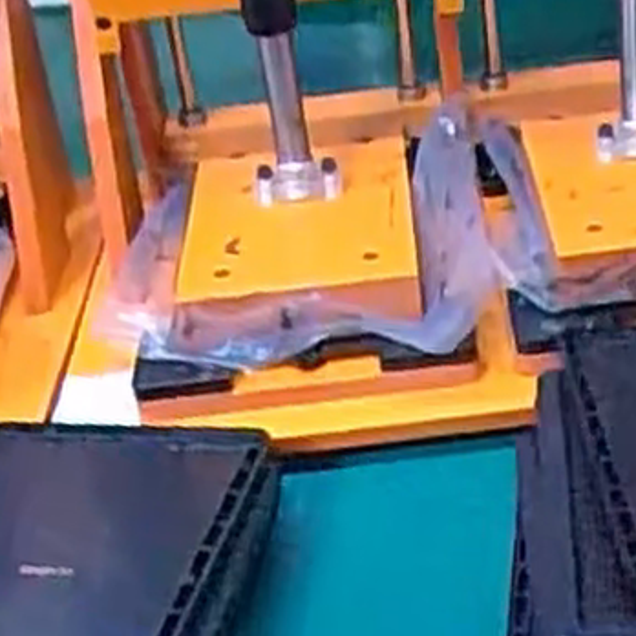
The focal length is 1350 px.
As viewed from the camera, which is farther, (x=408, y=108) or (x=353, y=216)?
(x=408, y=108)

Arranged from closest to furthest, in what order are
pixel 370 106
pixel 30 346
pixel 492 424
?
1. pixel 492 424
2. pixel 30 346
3. pixel 370 106

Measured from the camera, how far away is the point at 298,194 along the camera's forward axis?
62.9cm

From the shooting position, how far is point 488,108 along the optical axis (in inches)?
26.90

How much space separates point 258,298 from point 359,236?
0.183ft

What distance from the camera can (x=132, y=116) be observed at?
0.707m

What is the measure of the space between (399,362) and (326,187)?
0.107 metres

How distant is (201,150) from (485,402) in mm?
232

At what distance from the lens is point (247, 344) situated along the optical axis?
57.1 cm

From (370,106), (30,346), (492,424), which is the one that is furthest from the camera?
(370,106)

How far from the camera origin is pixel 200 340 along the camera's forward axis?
0.573 meters

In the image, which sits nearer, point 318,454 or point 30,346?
point 318,454

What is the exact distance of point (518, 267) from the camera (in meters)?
0.576

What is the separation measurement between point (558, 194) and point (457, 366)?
0.357 ft

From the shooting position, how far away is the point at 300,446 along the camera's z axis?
0.565 metres

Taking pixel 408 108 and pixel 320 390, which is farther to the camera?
pixel 408 108

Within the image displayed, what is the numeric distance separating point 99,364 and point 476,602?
0.658 ft

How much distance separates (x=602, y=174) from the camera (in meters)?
0.610

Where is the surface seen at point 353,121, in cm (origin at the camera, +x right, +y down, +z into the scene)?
(1.8, -10.0, 68.4)

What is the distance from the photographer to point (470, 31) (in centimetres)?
77.5

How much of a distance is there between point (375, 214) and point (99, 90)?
0.149 m

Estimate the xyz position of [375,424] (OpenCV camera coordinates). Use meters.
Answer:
(0.024, 0.044, 0.563)

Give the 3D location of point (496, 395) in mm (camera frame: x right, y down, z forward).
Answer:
(73, 32, 555)
